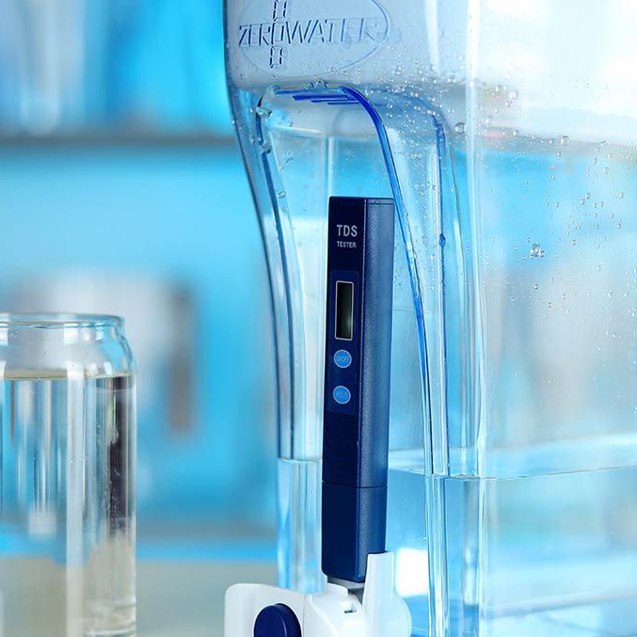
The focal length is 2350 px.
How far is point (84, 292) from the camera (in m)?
1.83
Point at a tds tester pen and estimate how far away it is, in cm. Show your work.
Location: (356, 383)
Edges: (350, 581), (361, 200)
Apparent size = √((361 − 350)² + (581 − 200)²) = 381 px
True size ≈ 13.7 cm
Depth = focal length × true size / apparent size = 2350 × 13.7 / 381 = 84.5 cm
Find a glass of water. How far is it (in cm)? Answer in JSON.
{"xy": [32, 496], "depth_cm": 84.5}
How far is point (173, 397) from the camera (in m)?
1.90
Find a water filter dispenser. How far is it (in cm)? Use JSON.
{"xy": [613, 297], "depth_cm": 85.5}
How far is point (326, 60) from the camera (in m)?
0.83
